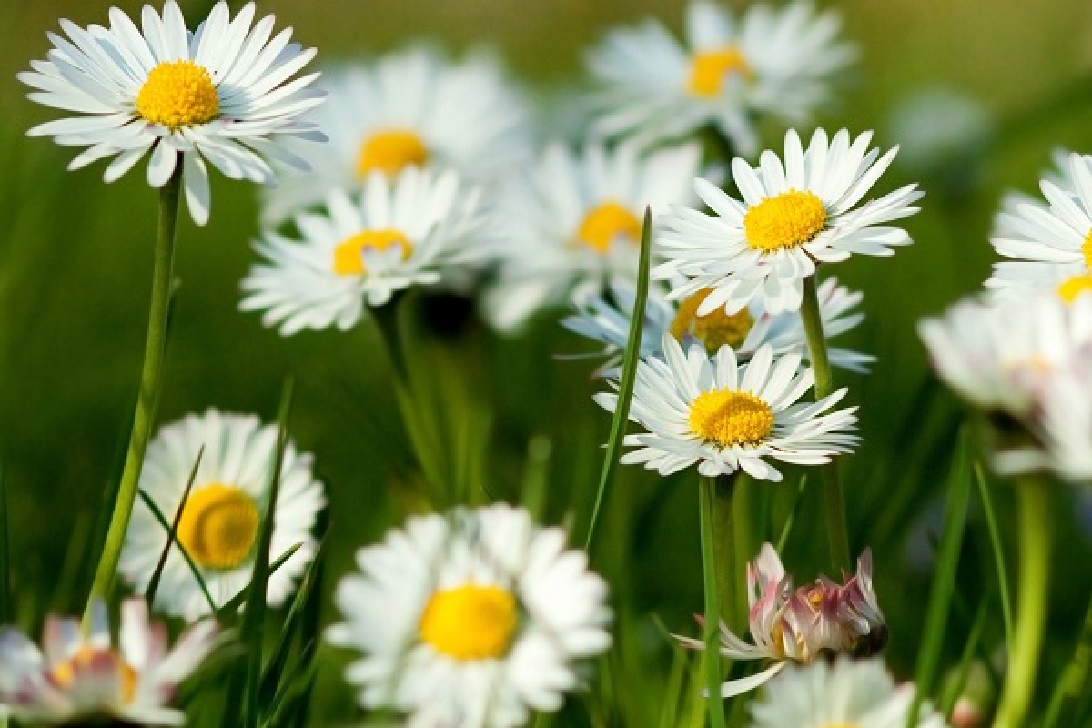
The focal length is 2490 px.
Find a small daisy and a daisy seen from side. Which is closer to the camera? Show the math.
Small daisy: at (716, 323), depth: about 23.8 cm
Daisy seen from side: at (783, 222), depth: about 21.3 cm
Compare the depths: 21.3 < 23.8
Closer: daisy seen from side
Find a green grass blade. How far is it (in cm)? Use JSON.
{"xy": [625, 386], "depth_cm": 20.1}
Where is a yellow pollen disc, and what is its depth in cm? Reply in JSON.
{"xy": [470, 621], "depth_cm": 18.5}
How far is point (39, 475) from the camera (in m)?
0.306
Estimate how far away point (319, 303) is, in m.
0.256
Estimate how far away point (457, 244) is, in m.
0.264
